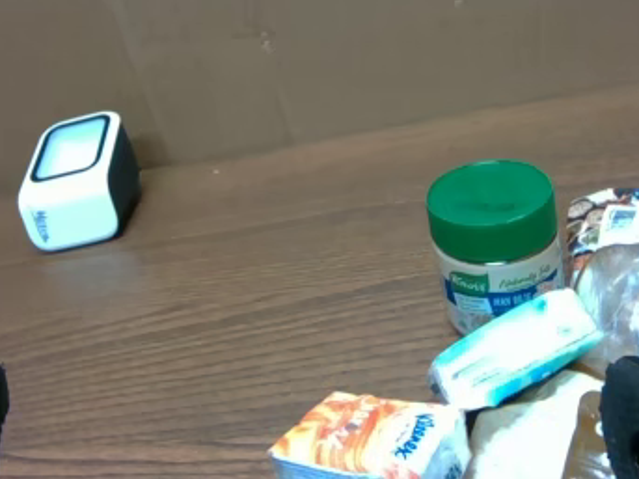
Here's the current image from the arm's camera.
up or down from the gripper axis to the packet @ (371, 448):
down
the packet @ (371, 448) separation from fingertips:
6.7 in
